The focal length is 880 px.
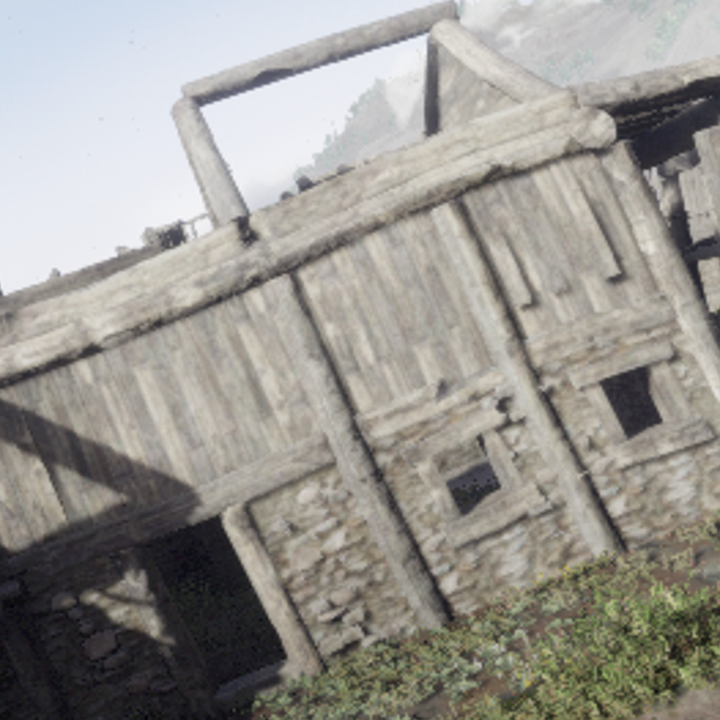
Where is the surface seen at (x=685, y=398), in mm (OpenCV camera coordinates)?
(4350, 562, 11813)

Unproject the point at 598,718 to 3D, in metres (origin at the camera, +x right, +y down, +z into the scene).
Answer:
(2.17, 3.30, 7.79)

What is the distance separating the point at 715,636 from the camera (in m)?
8.54

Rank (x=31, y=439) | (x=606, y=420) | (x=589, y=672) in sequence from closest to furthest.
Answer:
(x=589, y=672), (x=31, y=439), (x=606, y=420)

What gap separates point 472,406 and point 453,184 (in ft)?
9.42

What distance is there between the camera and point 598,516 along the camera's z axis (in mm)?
11479

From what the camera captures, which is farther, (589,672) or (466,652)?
(466,652)

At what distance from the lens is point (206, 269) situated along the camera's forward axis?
11.3 metres

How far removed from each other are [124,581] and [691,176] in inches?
806

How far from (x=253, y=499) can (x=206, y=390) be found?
153 cm

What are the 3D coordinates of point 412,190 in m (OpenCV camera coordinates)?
(0.65, -2.12, 11.48)

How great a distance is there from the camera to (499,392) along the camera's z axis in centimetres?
1148

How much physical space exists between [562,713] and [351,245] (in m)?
6.23

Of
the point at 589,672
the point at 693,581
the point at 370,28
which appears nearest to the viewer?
the point at 589,672

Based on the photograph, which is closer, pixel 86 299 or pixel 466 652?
pixel 466 652

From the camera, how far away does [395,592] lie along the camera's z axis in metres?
11.3

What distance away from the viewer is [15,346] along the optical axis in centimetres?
1094

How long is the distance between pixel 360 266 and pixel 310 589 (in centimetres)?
424

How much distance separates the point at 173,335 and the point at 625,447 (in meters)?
6.09

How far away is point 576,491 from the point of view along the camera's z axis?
37.6 feet

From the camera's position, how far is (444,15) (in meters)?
16.1

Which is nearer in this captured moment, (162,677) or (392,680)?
(392,680)

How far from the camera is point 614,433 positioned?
11674mm
